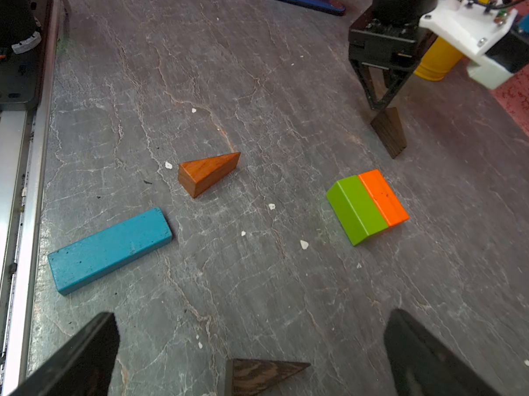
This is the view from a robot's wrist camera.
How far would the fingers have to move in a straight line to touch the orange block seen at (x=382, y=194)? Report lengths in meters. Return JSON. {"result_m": 0.265}
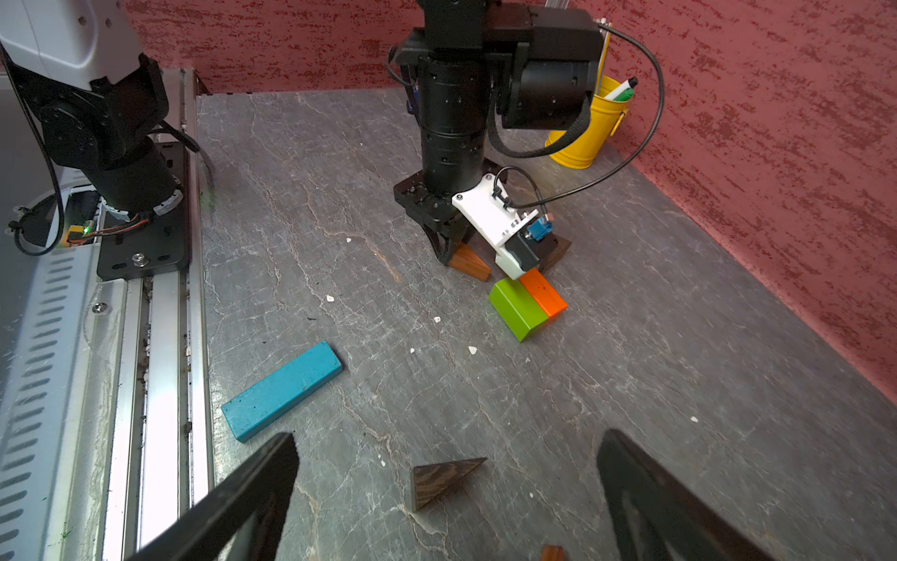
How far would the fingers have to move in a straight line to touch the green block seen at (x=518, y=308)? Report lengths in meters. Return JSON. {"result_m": 0.252}
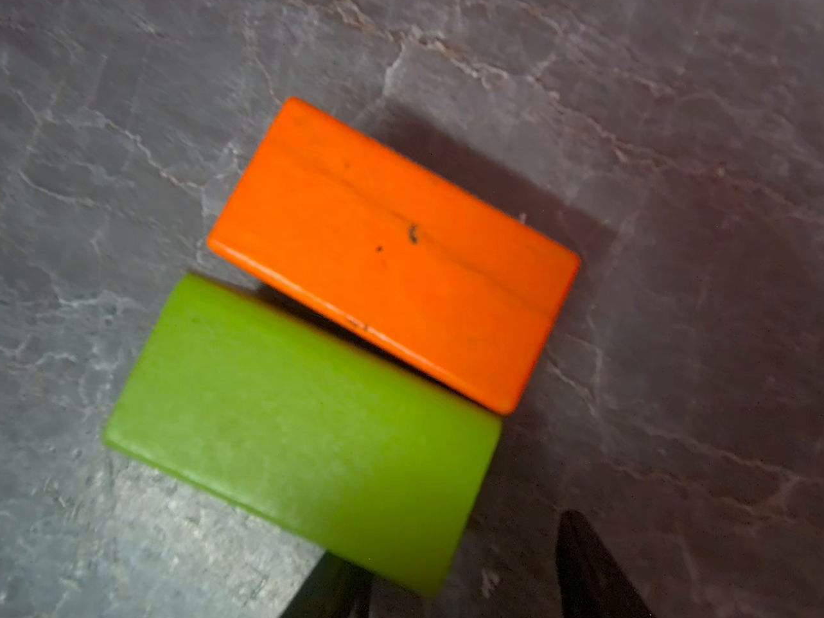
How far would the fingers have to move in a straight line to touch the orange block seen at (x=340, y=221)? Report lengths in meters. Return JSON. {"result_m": 0.069}
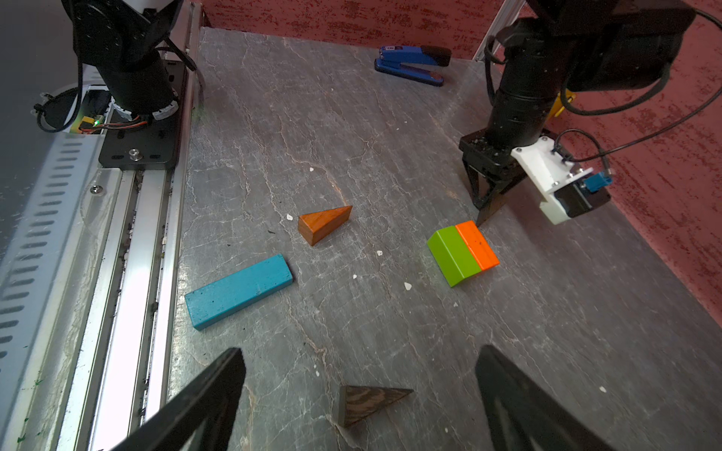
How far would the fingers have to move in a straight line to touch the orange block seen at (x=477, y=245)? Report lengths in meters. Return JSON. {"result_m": 0.261}
